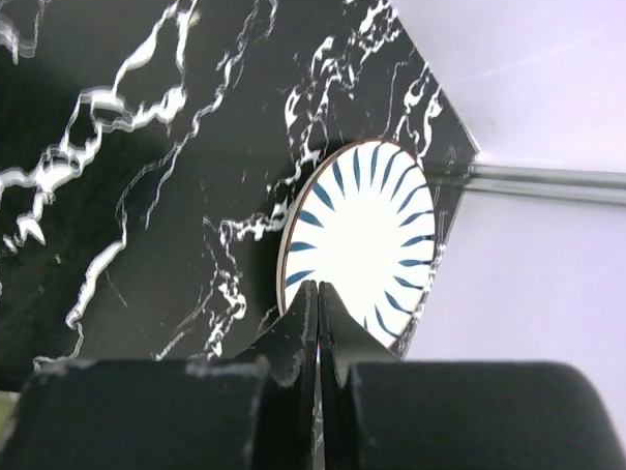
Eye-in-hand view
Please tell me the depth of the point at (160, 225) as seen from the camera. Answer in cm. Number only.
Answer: 23.5
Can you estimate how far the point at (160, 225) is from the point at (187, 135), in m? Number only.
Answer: 0.055
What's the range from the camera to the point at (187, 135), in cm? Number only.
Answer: 23.7
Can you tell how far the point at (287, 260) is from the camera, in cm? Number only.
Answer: 28.1
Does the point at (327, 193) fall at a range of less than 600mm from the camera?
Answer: yes
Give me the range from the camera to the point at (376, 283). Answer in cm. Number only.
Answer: 38.4
